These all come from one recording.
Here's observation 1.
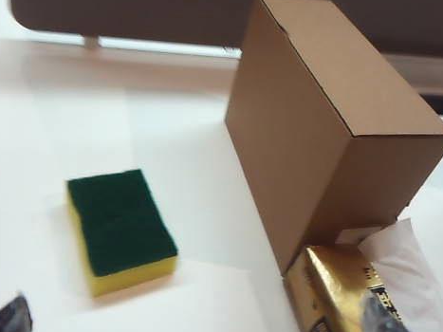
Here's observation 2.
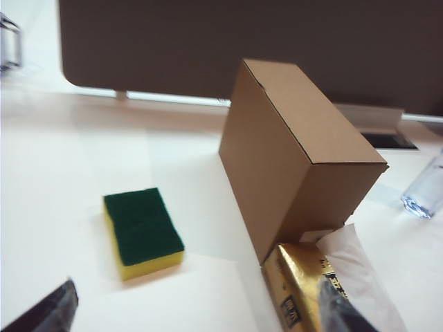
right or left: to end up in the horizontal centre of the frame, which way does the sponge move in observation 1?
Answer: right
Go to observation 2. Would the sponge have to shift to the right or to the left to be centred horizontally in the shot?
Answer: right
